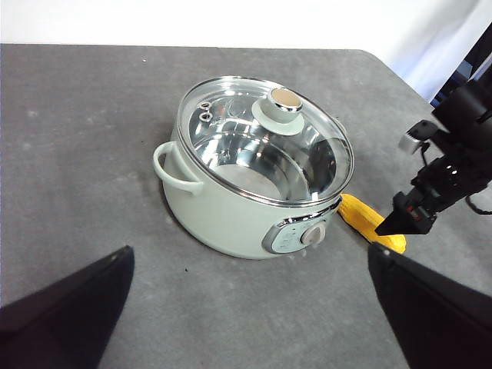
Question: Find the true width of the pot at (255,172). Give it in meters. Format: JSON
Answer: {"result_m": 0.221}

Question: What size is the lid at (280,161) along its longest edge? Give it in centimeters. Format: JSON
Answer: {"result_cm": 23.1}

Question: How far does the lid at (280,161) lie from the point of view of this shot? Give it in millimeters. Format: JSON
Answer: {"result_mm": 568}

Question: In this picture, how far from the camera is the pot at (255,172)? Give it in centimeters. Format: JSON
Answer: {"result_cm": 58.5}

